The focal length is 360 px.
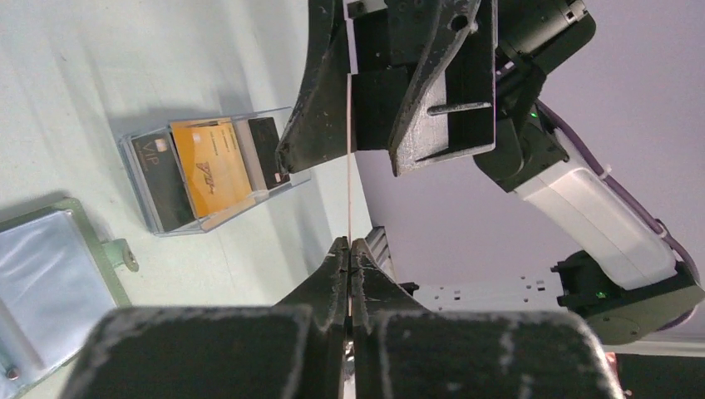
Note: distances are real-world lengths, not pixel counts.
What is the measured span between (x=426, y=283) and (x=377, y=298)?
32.21 inches

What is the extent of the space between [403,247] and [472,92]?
2.270 ft

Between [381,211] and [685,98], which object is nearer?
[685,98]

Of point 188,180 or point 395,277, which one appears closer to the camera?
point 188,180

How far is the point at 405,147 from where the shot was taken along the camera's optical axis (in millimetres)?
152

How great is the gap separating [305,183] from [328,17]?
0.378m

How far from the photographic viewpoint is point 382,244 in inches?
33.21

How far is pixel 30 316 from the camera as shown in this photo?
22.5cm

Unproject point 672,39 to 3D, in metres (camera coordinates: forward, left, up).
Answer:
(0.564, -0.505, 0.255)

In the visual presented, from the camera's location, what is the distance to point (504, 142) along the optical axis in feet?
0.902

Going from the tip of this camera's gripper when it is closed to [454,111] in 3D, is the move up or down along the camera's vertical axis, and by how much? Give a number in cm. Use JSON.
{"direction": "up", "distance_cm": 6.4}

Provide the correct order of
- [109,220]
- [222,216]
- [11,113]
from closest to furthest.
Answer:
[11,113]
[109,220]
[222,216]

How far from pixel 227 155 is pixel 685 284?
0.463m

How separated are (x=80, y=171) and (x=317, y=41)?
210 mm

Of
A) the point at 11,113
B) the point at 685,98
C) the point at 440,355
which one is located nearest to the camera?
the point at 440,355

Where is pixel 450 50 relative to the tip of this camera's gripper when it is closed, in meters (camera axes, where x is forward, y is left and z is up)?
(0.014, -0.045, 0.088)

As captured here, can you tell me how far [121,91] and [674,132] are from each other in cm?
80.0

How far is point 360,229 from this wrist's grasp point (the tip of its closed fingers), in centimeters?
60.8

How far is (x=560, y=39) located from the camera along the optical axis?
244mm

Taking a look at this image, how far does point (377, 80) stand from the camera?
0.691ft

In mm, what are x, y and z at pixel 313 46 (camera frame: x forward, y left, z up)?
(213, 25, 92)

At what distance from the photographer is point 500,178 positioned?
29.4cm

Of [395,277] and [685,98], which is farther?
[395,277]

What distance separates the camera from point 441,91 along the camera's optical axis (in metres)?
0.179

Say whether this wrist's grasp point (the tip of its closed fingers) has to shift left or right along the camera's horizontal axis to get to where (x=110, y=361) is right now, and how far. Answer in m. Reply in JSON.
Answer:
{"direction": "left", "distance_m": 0.020}

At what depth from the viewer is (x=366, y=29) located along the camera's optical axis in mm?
222

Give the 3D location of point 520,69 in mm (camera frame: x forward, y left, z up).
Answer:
(260, -121, 96)
